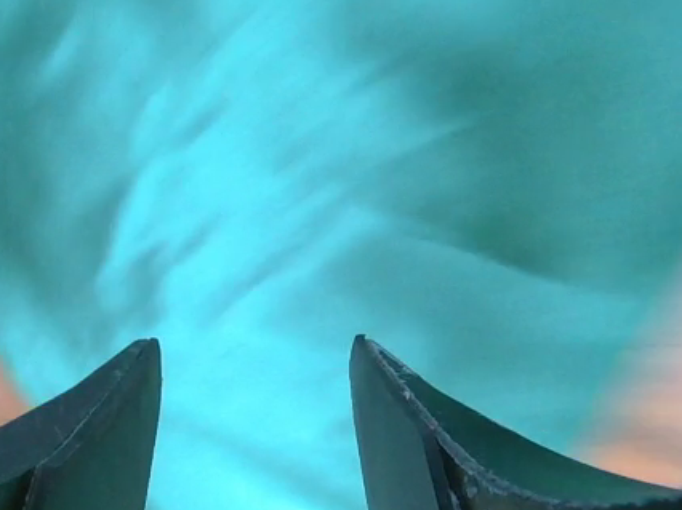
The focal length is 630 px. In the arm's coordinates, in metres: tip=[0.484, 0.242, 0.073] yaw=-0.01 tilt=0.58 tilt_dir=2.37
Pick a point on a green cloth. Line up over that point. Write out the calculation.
Green cloth: pixel (248, 122)
Where the gripper would land: (332, 256)
Offset right in the image ≈ -0.027 m
Offset up in the image ≈ 0.039 m
Image right, in the arm's axes = (cos(yaw), sin(yaw)) = (cos(-0.01), sin(-0.01)) = (1.000, -0.010)
Image up, in the arm's axes = (-sin(yaw), cos(yaw)) = (0.010, 1.000)
Move = offset right · image right + offset up · image up = -0.027 · (1.000, -0.010) + 0.039 · (0.010, 1.000) = (-0.027, 0.039) m
Target = tip + move = (0.484, 0.242) + (-0.027, 0.039) = (0.457, 0.281) m
Distance to move = √((-0.027)² + 0.039²) = 0.047 m
Already lined up (within 0.02 m)? 0.047 ≥ 0.02, so no
